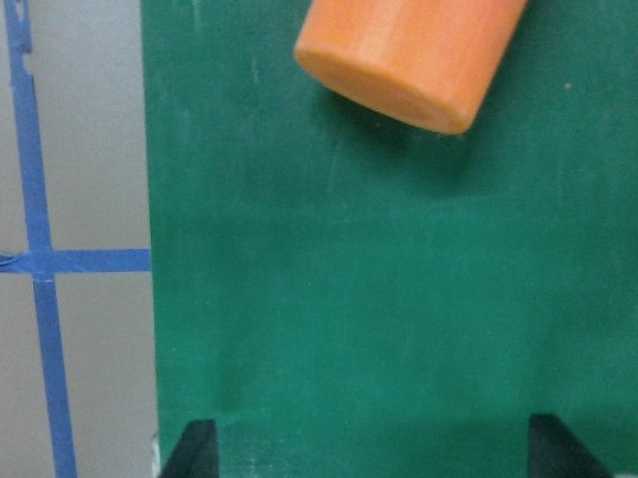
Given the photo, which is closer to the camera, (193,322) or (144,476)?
(193,322)

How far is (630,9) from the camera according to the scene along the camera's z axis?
0.134 m

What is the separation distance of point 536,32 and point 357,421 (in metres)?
0.121

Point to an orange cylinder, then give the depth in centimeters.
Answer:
[417, 42], 11.4 centimeters

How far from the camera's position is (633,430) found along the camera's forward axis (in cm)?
14.7

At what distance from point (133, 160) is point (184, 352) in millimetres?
101

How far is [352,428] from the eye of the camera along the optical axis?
0.153 metres

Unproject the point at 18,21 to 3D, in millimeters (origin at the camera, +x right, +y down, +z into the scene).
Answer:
(-124, -90, 214)

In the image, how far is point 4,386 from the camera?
0.765ft

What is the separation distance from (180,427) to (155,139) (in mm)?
85

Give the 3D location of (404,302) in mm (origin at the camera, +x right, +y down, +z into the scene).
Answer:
(25, 18, 148)

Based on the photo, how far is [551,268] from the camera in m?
0.144

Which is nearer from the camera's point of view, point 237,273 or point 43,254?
point 237,273

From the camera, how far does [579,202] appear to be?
0.141 meters

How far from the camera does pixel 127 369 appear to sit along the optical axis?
229mm

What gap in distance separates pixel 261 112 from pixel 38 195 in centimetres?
13.2

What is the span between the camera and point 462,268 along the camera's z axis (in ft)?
0.477
